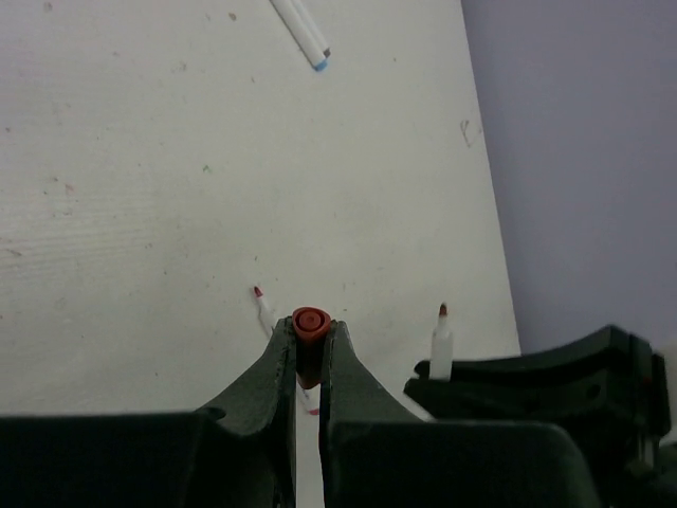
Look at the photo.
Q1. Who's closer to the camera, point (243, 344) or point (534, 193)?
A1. Of point (243, 344) and point (534, 193), the lower depth value goes to point (243, 344).

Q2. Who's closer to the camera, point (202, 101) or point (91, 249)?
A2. Of point (202, 101) and point (91, 249), the lower depth value goes to point (91, 249).

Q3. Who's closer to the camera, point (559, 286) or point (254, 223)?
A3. Of point (559, 286) and point (254, 223), the lower depth value goes to point (254, 223).

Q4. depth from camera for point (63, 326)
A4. Point (63, 326) sits 19.9 centimeters from the camera.

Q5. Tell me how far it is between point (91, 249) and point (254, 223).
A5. The distance of point (91, 249) from point (254, 223) is about 11.1 centimeters.

